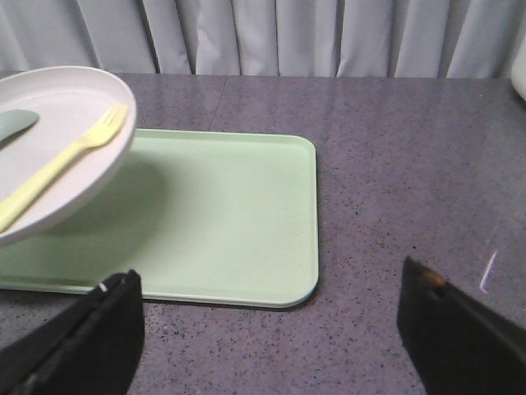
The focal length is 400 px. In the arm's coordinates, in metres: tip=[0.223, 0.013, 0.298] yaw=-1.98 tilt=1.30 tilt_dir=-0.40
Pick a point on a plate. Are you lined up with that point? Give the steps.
Plate: pixel (70, 96)
Spot straight below the gripper: below the picture
Error right in the picture ~ -0.214 m
Error up in the picture ~ 0.338 m
Picture right, in the arm's axes = (cos(yaw), sin(yaw)) = (cos(-1.98), sin(-1.98)) = (-0.398, -0.917)
Picture up, in the arm's axes = (-sin(yaw), cos(yaw)) = (0.917, -0.398)
Move = error right * picture right + error up * picture up = -0.214 * (-0.398, -0.917) + 0.338 * (0.917, -0.398) = (0.395, 0.062) m
New position = tip + move = (0.223, 0.013) + (0.395, 0.062) = (0.618, 0.075) m
Distance to move = sqrt(0.395**2 + 0.062**2) = 0.400 m
Lined up (within 0.02 m)? 0.400 >= 0.02, so no
